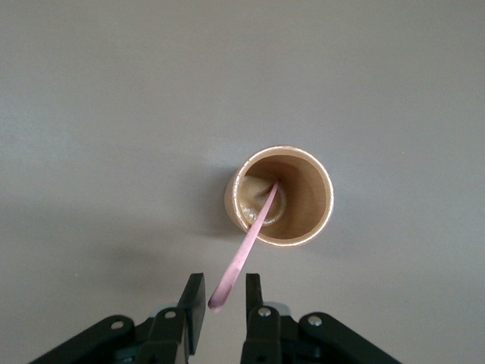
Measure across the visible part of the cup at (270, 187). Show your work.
True size ≈ 7.7 cm
Edges: (243, 164), (321, 229)
Size in pixels = sqrt((321 - 243)^2 + (229 - 164)^2) = 102 px
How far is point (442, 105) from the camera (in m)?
0.375
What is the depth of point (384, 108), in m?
0.366
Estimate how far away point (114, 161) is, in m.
0.329
